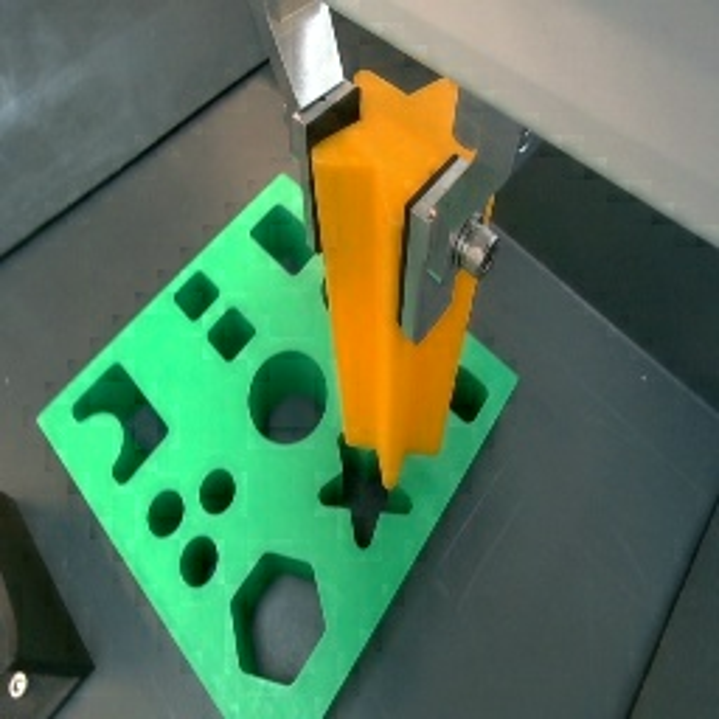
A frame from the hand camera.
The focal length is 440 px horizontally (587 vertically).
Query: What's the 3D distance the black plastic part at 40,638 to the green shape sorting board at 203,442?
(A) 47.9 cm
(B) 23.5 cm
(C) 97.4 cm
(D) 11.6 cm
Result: (D)
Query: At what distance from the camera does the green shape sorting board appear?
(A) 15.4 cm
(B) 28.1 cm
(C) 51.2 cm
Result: (B)
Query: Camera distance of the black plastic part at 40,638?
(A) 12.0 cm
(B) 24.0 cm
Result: (B)
